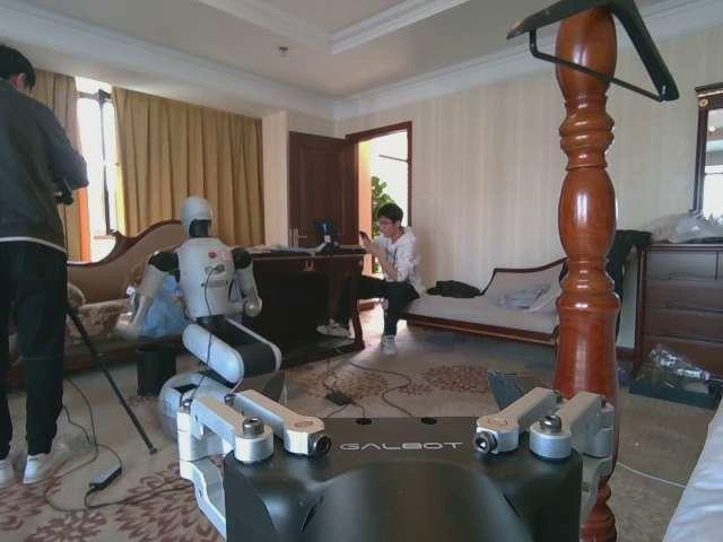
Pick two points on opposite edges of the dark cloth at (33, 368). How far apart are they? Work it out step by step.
Real size ≈ 77.9 cm
Edge pixels: (33, 243), (33, 454)
Size in the image = 454 − 243 = 211 px
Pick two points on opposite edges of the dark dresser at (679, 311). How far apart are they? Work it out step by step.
Real size ≈ 65.6 cm
Edge pixels: (679, 352), (681, 244)
Size in the image = √((681 − 679)² + (352 − 244)²) = 108 px
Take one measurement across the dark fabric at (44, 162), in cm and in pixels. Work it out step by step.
Real size ≈ 50.2 cm
Edge pixels: (44, 105), (44, 239)
Size in the image = 239 − 105 = 134 px
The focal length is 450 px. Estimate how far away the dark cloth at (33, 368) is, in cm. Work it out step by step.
Distance = focal length × real size / size in the image = 450 × 77.9 / 211 = 166.1 cm
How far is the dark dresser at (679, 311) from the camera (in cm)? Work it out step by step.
Distance = focal length × real size / size in the image = 450 × 65.6 / 108 = 273.3 cm
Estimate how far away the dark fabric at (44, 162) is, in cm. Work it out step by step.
Distance = focal length × real size / size in the image = 450 × 50.2 / 134 = 168.6 cm
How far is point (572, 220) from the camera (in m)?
0.654
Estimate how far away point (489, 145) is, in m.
3.970
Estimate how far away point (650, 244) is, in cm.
278.5
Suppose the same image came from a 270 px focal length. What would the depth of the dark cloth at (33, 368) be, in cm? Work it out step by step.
Distance = focal length × real size / size in the image = 270 × 77.9 / 211 = 99.7 cm
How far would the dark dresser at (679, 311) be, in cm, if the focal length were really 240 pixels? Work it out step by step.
Distance = focal length × real size / size in the image = 240 × 65.6 / 108 = 145.8 cm
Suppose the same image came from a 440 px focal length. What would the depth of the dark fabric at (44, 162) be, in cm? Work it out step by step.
Distance = focal length × real size / size in the image = 440 × 50.2 / 134 = 164.8 cm
